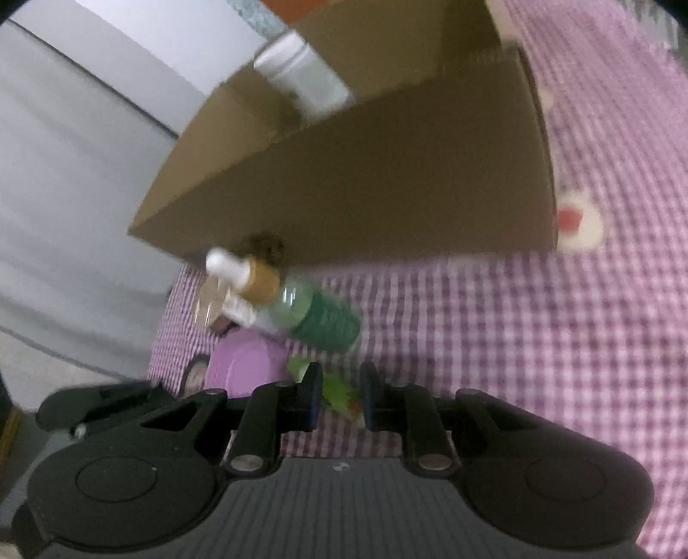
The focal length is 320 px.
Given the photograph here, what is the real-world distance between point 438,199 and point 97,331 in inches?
48.21

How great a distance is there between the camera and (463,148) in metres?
0.087

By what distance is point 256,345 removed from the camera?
22.1cm

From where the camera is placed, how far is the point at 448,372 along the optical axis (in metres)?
0.142

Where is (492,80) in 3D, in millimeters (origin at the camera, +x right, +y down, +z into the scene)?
(37, -53, 60)

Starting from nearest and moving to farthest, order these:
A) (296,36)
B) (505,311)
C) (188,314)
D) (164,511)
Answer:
(164,511)
(505,311)
(296,36)
(188,314)

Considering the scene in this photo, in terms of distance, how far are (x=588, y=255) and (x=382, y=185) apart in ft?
0.339

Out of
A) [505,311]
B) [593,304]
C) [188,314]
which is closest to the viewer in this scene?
[593,304]

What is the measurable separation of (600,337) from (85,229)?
4.250 feet

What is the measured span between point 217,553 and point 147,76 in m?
1.233

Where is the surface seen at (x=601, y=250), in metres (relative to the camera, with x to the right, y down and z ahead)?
(0.121, -0.019, 0.113)

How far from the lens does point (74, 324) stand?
820 mm

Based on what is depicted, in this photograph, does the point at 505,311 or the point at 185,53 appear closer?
the point at 505,311

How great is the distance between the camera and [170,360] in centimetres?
31.2

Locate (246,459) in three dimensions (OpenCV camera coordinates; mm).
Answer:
(-19, 33, 55)

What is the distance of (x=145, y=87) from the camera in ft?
2.579

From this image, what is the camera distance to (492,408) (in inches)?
2.89

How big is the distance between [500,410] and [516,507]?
0.035 m

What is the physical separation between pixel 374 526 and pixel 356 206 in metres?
0.119

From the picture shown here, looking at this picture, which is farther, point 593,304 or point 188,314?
point 188,314

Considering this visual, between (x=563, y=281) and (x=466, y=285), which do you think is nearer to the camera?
(x=563, y=281)

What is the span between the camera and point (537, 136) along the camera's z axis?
7.2cm

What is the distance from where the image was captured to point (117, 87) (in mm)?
760
